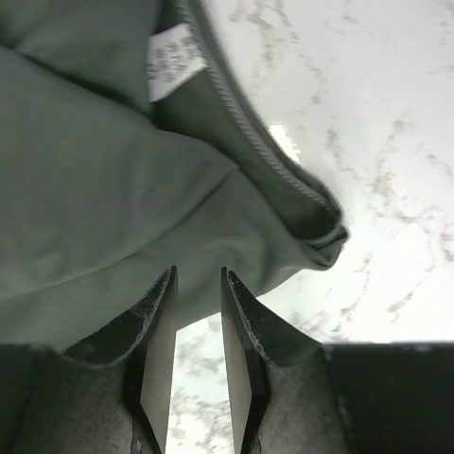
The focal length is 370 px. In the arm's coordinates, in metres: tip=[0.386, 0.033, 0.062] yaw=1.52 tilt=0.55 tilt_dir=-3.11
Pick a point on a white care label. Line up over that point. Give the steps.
White care label: pixel (176, 61)
Spot straight below the gripper: (203, 240)
Error right in the image ≈ -0.012 m
Error up in the image ≈ 0.086 m
Image right, in the arm's axes = (cos(yaw), sin(yaw)) = (cos(1.52), sin(1.52)) = (0.051, 0.999)
Image up, in the arm's axes = (-sin(yaw), cos(yaw)) = (-0.999, 0.051)
Move = error right × image right + error up × image up = -0.012 × (0.051, 0.999) + 0.086 × (-0.999, 0.051) = (-0.087, -0.008) m
Goal = tip + move = (0.386, 0.033) + (-0.087, -0.008) = (0.299, 0.025) m
Length of the move = √((-0.087)² + (-0.008)²) = 0.087 m
Lined up already (within 0.02 m)? 0.087 ≥ 0.02, so no
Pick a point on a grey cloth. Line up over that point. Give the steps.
Grey cloth: pixel (56, 188)
Spot straight below the gripper: (203, 240)
Error right in the image ≈ -0.076 m
Error up in the image ≈ 0.026 m
Image right, in the arm's axes = (cos(yaw), sin(yaw)) = (cos(1.52), sin(1.52)) = (0.051, 0.999)
Image up, in the arm's axes = (-sin(yaw), cos(yaw)) = (-0.999, 0.051)
Move = error right × image right + error up × image up = -0.076 × (0.051, 0.999) + 0.026 × (-0.999, 0.051) = (-0.030, -0.075) m
Goal = tip + move = (0.386, 0.033) + (-0.030, -0.075) = (0.356, -0.042) m
Length of the move = √((-0.030)² + (-0.075)²) = 0.081 m
Lined up already (within 0.02 m)? 0.081 ≥ 0.02, so no
